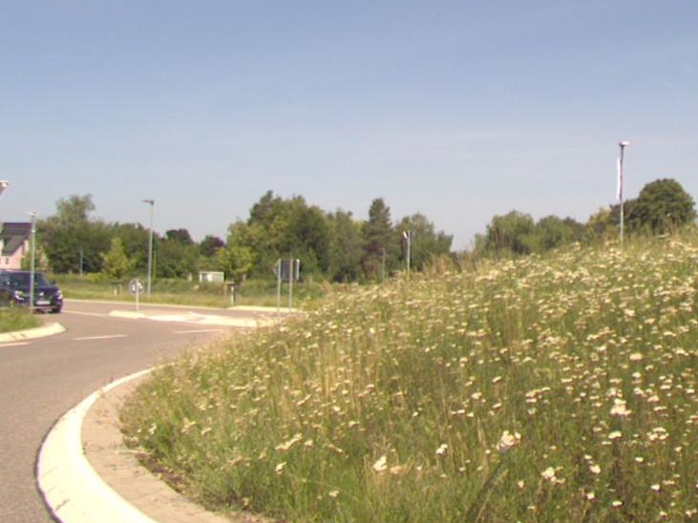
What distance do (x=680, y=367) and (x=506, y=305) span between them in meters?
2.37

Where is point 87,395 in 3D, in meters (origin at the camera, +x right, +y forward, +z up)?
(-3.08, 12.04, -1.55)

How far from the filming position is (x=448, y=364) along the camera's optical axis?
6717 mm

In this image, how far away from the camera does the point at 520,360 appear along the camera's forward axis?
6.07 metres

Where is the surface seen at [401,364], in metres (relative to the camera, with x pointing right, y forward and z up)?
(0.40, 6.84, -0.71)

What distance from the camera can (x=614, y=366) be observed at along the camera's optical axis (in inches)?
238

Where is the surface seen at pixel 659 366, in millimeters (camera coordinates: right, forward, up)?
(1932, 5728, -633)

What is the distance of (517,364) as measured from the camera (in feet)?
22.2

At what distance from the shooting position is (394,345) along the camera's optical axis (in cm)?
761

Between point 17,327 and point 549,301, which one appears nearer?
point 549,301

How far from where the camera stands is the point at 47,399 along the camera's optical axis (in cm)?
1159

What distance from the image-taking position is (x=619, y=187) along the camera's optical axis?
115 ft

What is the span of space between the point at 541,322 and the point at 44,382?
28.6ft

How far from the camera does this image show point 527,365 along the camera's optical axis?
6485 millimetres

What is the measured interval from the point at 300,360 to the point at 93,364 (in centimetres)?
852

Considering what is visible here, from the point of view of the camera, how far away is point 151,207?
51.5 meters

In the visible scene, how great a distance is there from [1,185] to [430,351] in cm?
1943

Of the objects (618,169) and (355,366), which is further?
(618,169)

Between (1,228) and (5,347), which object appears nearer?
(5,347)

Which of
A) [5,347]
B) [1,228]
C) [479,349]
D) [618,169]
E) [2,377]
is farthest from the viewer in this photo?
[618,169]

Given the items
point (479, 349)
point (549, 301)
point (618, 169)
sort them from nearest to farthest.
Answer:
point (479, 349) → point (549, 301) → point (618, 169)

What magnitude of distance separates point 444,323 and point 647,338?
1.83m

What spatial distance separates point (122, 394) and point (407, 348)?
516 centimetres
